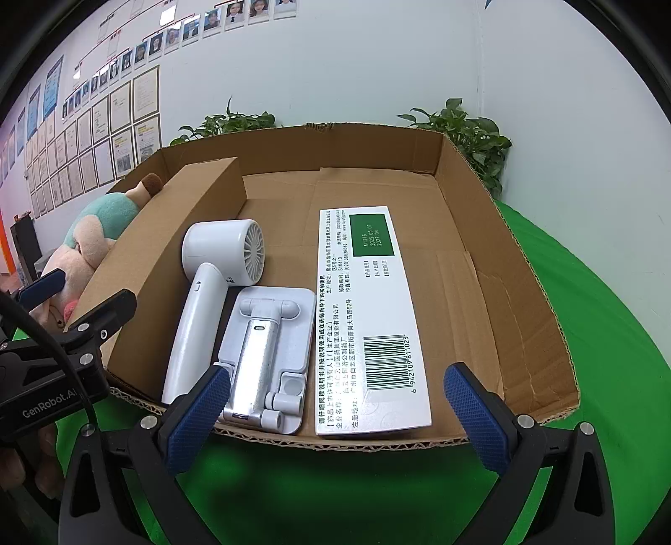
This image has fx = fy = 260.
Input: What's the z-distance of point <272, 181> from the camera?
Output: The camera is 333 millimeters from point <272, 181>.
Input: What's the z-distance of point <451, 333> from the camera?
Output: The camera is 184 millimeters from point <451, 333>.
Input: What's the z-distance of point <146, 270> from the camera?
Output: The camera is 146 millimeters from point <146, 270>.
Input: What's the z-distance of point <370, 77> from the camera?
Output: The camera is 891 millimeters from point <370, 77>.
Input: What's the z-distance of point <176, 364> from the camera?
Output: The camera is 139 millimeters from point <176, 364>.
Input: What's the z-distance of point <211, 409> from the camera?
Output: The camera is 83 millimeters from point <211, 409>.
